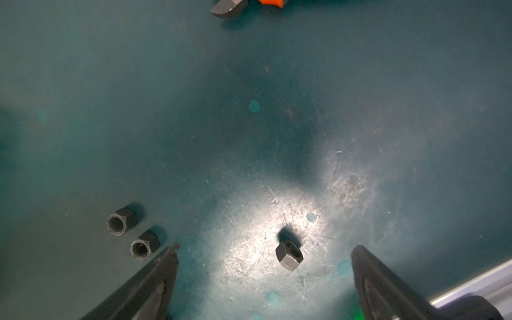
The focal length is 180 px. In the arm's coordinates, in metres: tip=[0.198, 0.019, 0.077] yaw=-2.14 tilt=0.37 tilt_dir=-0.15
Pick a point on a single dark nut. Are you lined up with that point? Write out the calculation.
Single dark nut: at (290, 256)
Spot straight below the gripper: (273, 204)
Error right in the picture: about 0.015 m
Error up in the picture: about -0.033 m
Picture right, in the arm's axes = (cos(yaw), sin(yaw)) = (cos(-2.14), sin(-2.14)) = (-0.539, -0.842)
Picture up, in the arm's axes = (-sin(yaw), cos(yaw)) = (0.842, -0.539)
Move = error right * picture right + error up * picture up = 0.015 * (-0.539, -0.842) + (-0.033) * (0.842, -0.539) = (-0.036, 0.005) m
Target = tip + move = (0.198, 0.019) + (-0.036, 0.005) = (0.162, 0.024) m
Distance to move = sqrt((-0.036)^2 + 0.005^2) = 0.036 m
Lined up (within 0.02 m)? 0.036 >= 0.02, so no
